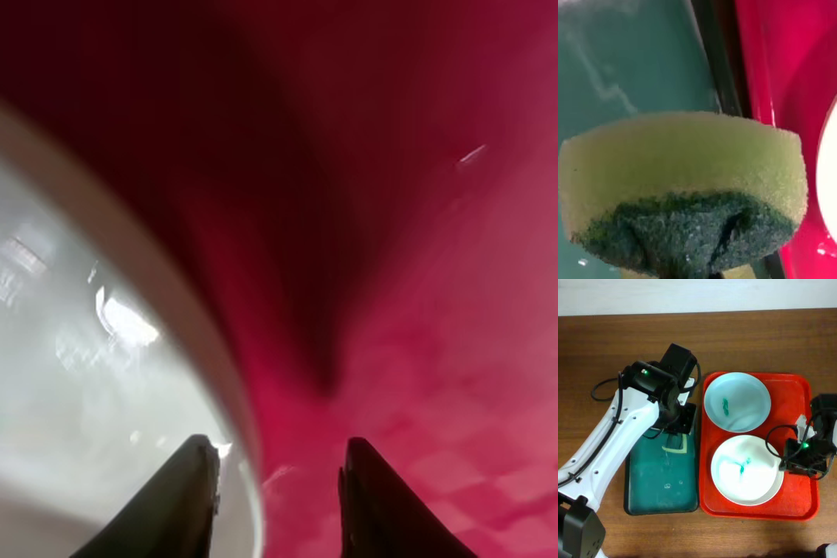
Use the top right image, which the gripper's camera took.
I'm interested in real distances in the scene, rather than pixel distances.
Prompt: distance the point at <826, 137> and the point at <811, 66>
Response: It comes to 0.044 meters.

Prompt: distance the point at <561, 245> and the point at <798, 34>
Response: It comes to 0.197 meters.

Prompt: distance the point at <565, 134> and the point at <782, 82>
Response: It comes to 0.133 meters.

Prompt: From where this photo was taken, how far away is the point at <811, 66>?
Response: It's 0.233 meters away.

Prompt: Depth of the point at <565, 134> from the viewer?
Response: I'd estimate 0.226 meters.

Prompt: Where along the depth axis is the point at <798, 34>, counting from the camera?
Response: Roughly 0.227 meters from the viewpoint.

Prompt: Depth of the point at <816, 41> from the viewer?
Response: That's 0.229 meters.

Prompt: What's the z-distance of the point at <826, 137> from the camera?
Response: It's 0.237 meters away.

